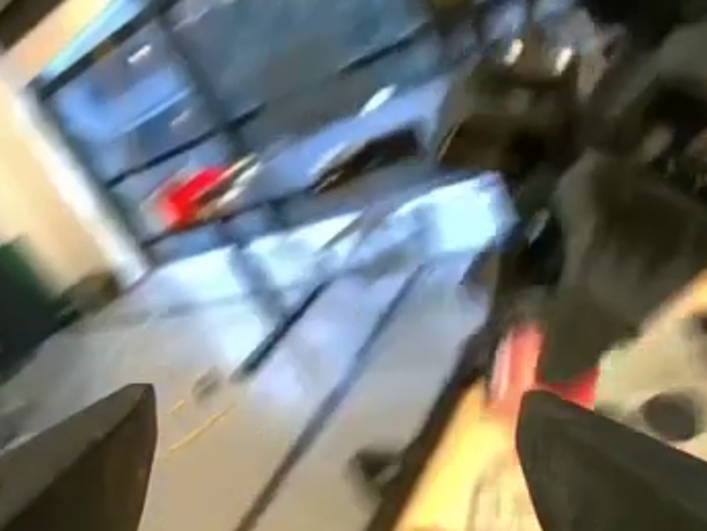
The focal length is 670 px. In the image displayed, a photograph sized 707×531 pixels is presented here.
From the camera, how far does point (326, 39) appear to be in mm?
3800

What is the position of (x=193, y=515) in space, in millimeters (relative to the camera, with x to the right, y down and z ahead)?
(-580, 908, 2311)

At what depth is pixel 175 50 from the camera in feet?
13.721

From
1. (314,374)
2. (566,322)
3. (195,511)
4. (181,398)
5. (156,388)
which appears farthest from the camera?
(156,388)

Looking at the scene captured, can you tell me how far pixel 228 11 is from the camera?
3.932 metres

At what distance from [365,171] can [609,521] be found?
2.063 metres

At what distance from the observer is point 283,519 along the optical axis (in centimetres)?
208.1

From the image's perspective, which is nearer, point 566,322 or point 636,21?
point 566,322

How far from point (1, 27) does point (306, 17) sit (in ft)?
7.941

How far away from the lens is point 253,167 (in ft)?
9.803

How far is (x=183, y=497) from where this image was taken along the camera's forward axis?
2.443 meters

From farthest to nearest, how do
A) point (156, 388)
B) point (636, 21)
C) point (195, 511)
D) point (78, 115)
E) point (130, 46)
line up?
1. point (78, 115)
2. point (130, 46)
3. point (156, 388)
4. point (195, 511)
5. point (636, 21)

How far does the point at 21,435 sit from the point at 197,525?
6.445 ft

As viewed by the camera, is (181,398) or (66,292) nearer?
(181,398)

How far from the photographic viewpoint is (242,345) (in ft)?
11.201

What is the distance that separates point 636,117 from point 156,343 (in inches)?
157.66

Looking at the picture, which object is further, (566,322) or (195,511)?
(195,511)

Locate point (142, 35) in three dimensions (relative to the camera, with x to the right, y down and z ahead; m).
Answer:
(-1.366, -1.480, 4.214)

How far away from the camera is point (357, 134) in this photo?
2.351 meters

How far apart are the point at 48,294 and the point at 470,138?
5.177m

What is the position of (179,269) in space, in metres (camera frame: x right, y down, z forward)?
(-1.373, 0.033, 5.095)

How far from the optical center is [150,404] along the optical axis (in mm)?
99

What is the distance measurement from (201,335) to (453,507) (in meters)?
3.300
